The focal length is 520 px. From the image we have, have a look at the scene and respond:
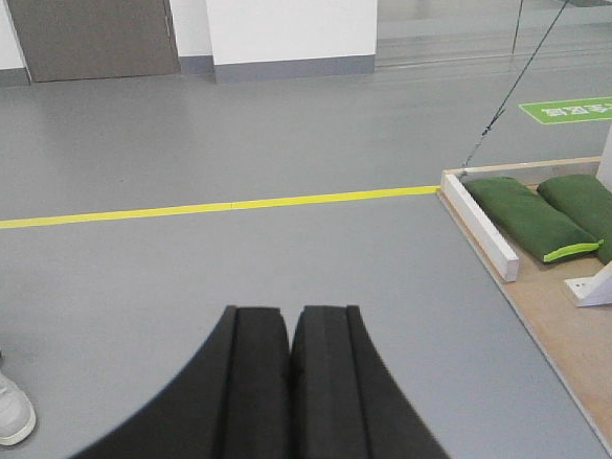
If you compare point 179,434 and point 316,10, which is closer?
point 179,434

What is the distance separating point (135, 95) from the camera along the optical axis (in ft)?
9.51

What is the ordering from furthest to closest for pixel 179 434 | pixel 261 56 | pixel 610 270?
pixel 261 56, pixel 610 270, pixel 179 434

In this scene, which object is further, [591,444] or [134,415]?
[591,444]

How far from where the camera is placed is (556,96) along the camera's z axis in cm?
263.2

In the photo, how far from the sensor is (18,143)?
2.40 m

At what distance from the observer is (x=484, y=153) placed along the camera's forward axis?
85.08 inches

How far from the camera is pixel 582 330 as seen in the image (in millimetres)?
1294

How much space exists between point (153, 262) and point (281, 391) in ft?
5.14

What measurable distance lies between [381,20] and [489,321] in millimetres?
2265

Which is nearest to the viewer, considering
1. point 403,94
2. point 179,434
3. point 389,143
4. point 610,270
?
point 179,434

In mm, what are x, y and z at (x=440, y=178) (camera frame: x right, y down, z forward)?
(513, -196, 1979)

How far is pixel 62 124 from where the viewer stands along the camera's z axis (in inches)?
101.56

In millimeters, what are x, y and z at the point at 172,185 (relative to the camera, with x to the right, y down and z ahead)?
(-526, -173, 2012)

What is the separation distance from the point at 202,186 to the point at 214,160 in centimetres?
22.2

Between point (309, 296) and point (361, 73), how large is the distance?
199.3cm

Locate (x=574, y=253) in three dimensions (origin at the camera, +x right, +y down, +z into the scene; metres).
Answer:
(0.779, 0.069, 1.533)

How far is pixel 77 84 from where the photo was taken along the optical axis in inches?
122.64

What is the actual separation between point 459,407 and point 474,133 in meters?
1.47

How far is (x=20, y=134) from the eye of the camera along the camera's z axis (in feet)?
8.19

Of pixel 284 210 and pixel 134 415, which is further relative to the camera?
pixel 284 210

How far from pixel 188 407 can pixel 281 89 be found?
9.519ft

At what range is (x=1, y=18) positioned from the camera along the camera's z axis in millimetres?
2919
